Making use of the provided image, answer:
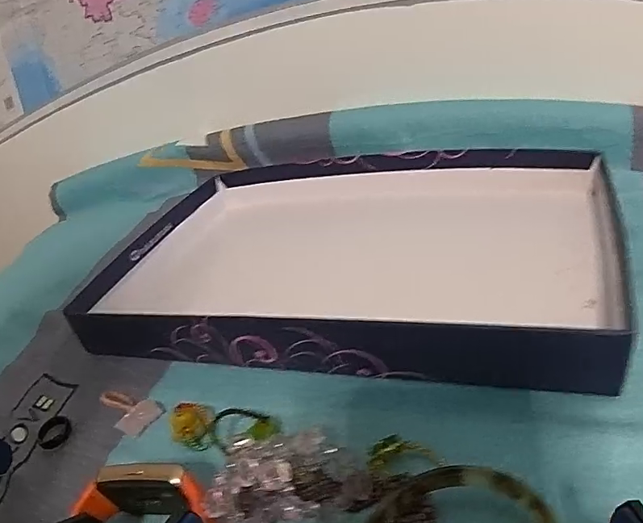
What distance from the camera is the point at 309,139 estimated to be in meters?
0.450

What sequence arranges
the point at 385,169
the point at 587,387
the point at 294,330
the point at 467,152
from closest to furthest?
1. the point at 587,387
2. the point at 294,330
3. the point at 467,152
4. the point at 385,169

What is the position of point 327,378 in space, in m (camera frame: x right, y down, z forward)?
(0.002, 0.050, 0.207)

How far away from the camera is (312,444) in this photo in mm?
166

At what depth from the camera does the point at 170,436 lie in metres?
0.204

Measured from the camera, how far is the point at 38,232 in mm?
738

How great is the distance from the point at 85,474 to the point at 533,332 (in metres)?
0.202

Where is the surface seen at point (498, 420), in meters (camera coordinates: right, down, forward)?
(0.063, 0.056, 0.163)

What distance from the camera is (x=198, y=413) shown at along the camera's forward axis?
199 millimetres

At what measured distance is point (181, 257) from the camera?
1.162 ft

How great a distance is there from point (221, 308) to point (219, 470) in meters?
0.115

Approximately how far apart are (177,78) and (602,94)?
409mm

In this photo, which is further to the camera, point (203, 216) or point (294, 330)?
point (203, 216)

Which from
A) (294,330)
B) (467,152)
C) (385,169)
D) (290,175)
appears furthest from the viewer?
(290,175)

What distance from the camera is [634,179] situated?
0.287m

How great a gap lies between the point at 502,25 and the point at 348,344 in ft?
0.999

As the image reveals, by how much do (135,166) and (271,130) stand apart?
18.7 centimetres

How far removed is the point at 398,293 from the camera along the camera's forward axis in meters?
0.246

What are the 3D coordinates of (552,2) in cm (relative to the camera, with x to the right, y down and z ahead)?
(16.5, -21.5, 32.2)

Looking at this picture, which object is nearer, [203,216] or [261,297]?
[261,297]

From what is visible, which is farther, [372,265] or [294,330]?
[372,265]

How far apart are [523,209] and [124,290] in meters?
0.262

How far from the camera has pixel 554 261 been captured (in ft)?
0.779
